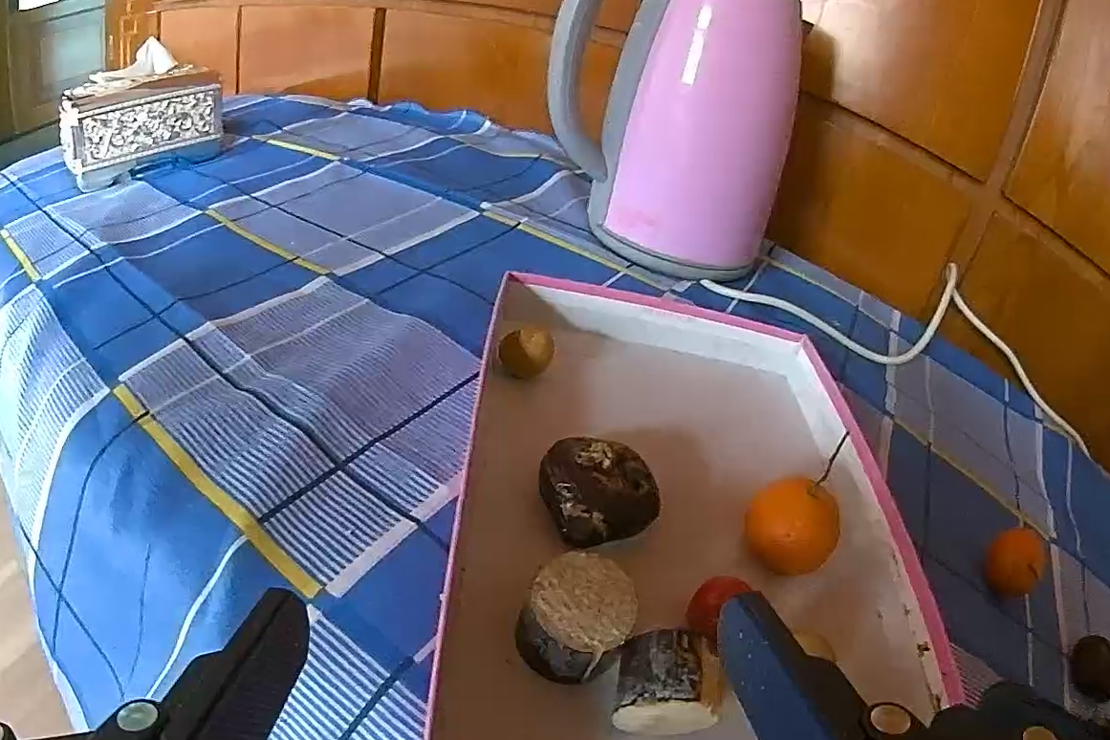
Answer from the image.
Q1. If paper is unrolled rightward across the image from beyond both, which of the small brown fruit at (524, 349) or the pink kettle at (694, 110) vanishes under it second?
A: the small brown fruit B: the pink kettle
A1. B

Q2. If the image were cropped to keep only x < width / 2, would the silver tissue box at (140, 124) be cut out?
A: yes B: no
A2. B

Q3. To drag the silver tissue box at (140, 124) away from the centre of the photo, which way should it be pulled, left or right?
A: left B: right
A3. A

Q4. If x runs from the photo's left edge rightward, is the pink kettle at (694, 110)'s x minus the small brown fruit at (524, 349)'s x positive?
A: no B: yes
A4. B

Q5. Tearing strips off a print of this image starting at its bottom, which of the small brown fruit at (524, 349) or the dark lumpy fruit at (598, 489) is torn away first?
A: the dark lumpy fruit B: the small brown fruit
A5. A

